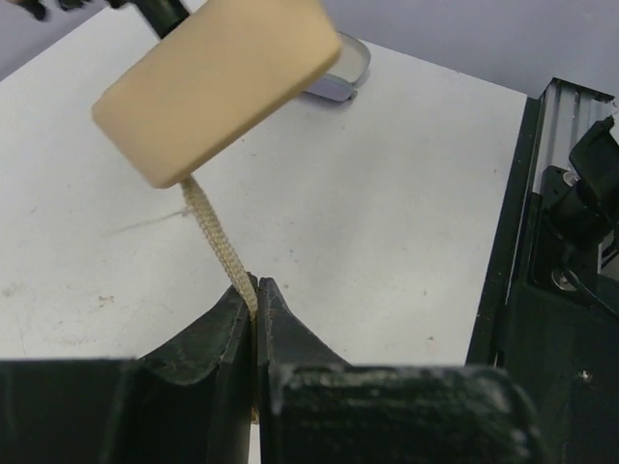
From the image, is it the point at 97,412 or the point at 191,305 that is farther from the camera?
the point at 191,305

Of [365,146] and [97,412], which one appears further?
[365,146]

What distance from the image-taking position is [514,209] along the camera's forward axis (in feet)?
1.801

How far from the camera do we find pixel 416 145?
58.9cm

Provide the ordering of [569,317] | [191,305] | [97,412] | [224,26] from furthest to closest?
[569,317]
[191,305]
[224,26]
[97,412]

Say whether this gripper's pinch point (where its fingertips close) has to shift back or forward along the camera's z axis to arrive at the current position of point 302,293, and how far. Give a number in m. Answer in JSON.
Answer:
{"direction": "forward", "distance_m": 0.295}

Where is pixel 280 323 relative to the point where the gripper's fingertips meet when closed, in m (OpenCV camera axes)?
(0.012, 0.003, -0.051)

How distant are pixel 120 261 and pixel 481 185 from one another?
454 mm

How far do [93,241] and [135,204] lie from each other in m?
0.065

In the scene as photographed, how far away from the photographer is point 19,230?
1.429ft

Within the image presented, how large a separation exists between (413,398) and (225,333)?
6.4 cm

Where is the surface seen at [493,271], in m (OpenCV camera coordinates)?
(0.208, 0.045, 0.495)

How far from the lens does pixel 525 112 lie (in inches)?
26.16

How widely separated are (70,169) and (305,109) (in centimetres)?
32.4

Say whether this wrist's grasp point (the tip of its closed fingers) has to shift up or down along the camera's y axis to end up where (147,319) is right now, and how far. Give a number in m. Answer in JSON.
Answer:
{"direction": "down", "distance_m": 0.068}

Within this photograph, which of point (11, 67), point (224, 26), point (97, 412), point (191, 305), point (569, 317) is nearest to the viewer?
point (97, 412)

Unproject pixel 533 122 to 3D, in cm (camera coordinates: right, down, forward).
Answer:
(33.2, -16.4, 65.5)

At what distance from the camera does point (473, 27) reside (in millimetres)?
686

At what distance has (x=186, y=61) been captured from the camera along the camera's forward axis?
0.292 feet

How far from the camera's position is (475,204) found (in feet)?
1.787

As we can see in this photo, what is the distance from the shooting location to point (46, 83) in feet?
1.865

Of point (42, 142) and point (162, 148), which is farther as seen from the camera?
point (42, 142)

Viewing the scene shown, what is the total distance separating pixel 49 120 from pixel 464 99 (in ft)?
1.971

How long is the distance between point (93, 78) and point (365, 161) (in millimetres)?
412

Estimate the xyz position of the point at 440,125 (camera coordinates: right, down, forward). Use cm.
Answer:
(18.6, -15.3, 62.0)

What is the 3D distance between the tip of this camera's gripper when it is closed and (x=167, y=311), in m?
0.296

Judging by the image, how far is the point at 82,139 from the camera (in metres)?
0.519
